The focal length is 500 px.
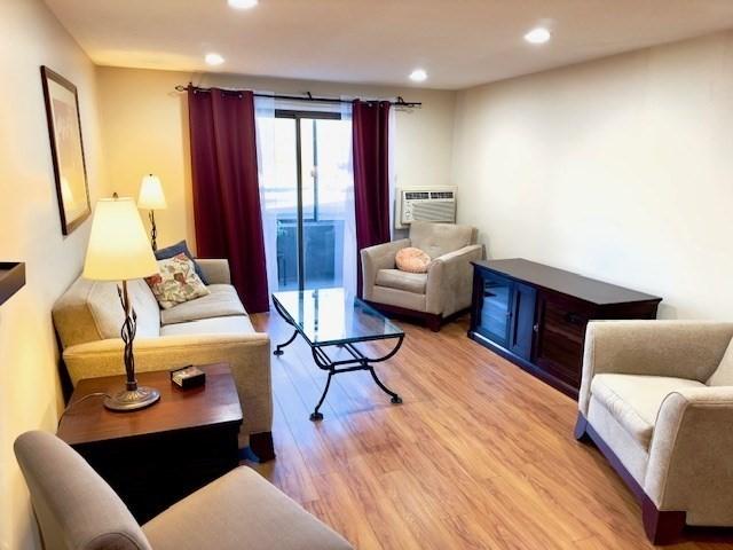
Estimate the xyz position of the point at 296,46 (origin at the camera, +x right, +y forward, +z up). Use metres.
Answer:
(-0.46, 3.25, 1.50)

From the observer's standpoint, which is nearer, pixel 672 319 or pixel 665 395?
pixel 665 395

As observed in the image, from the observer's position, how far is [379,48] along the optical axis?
3.28 metres

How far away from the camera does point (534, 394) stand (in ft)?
10.7

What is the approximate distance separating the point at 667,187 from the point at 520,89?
170 centimetres

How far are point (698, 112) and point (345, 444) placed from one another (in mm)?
2776

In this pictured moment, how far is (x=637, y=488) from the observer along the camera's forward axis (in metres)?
2.13

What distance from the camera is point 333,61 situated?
3.71 m

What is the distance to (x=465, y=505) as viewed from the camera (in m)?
2.18

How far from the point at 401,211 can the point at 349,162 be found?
739mm

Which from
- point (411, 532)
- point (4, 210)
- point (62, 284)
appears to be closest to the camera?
point (4, 210)

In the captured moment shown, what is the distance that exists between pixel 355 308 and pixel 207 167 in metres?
2.06

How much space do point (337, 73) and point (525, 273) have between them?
2.30 metres

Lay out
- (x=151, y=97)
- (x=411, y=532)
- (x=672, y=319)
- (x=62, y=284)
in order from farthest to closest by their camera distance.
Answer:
(x=151, y=97) > (x=672, y=319) > (x=62, y=284) > (x=411, y=532)

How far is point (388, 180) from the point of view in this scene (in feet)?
16.9

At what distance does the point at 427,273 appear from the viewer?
14.3 feet

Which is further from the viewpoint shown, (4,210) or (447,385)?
(447,385)

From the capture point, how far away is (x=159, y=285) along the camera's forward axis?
348 cm

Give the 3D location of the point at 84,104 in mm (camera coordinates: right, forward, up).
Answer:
(-1955, 3438, 1178)

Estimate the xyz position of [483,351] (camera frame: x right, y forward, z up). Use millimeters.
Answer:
(949, 4012, -616)

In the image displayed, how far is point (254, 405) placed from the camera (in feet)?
7.90

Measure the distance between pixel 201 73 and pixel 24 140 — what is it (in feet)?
8.94

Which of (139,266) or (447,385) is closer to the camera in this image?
(139,266)
